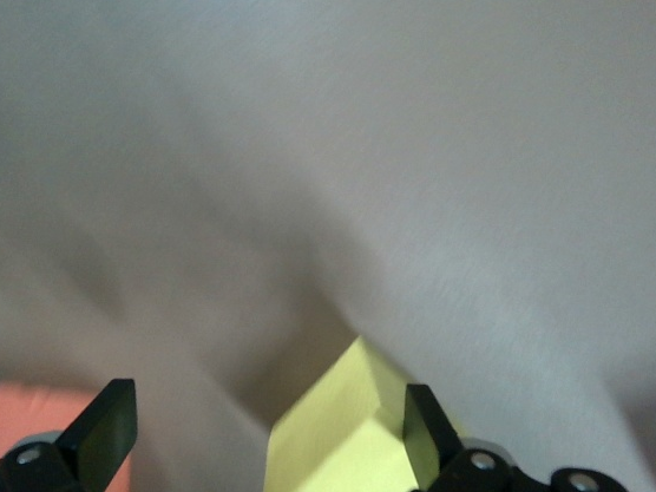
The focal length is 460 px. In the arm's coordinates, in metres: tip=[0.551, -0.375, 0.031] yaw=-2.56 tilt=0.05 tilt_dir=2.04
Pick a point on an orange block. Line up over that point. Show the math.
Orange block: at (2, 430)
Where the gripper would land: (276, 363)
Offset right in the image ≈ -0.111 m
Offset up in the image ≈ -0.018 m
Image right, in the arm's axes = (cos(yaw), sin(yaw)) = (cos(-2.56), sin(-2.56)) = (-0.836, -0.549)
Image up, in the arm's axes = (-sin(yaw), cos(yaw)) = (0.549, -0.836)
Move = offset right × image right + offset up × image up = -0.111 × (-0.836, -0.549) + (-0.018) × (0.549, -0.836) = (0.083, 0.076) m
Target = tip + move = (0.551, -0.375) + (0.083, 0.076) = (0.634, -0.299) m
Distance to move = √(0.083² + 0.076²) = 0.113 m
Lined up to begin with (within 0.02 m)? 0.113 ≥ 0.02, so no
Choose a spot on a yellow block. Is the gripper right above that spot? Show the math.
Yellow block: at (351, 446)
Where the gripper would land: (276, 363)
Offset right in the image ≈ 0.026 m
Offset up in the image ≈ -0.002 m
Image right, in the arm's axes = (cos(yaw), sin(yaw)) = (cos(-2.56), sin(-2.56)) = (-0.836, -0.549)
Image up, in the arm's axes = (-sin(yaw), cos(yaw)) = (0.549, -0.836)
Move = offset right × image right + offset up × image up = 0.026 × (-0.836, -0.549) + (-0.002) × (0.549, -0.836) = (-0.023, -0.013) m
Target = tip + move = (0.551, -0.375) + (-0.023, -0.013) = (0.528, -0.388) m
Distance to move = √((-0.023)² + (-0.013)²) = 0.026 m
Lined up (within 0.02 m)? 0.026 ≥ 0.02, so no
